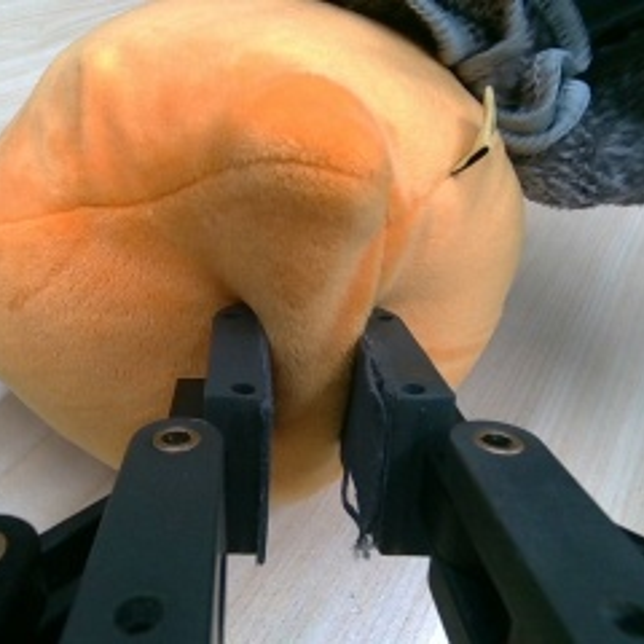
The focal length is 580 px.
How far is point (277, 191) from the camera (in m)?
0.085
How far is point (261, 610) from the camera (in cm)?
14.3
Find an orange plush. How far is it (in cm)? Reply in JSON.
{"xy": [216, 170], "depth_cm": 9.0}
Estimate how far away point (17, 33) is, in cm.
28.3
